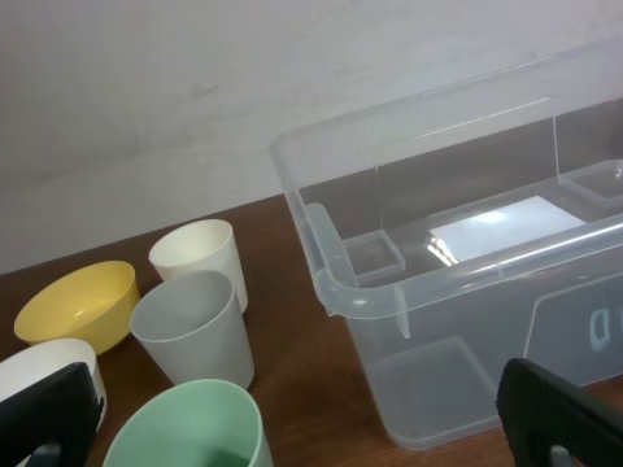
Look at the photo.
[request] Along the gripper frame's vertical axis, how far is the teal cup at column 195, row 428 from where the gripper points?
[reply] down: 0.127 meters
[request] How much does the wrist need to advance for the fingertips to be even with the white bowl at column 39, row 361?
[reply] 0.201 meters
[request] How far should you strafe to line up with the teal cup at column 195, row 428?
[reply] left: 0.059 meters
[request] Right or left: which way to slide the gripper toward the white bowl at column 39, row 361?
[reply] left
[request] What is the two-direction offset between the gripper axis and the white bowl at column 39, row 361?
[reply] left: 0.224 meters / down: 0.181 meters
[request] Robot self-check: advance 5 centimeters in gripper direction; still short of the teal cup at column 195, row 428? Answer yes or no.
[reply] yes
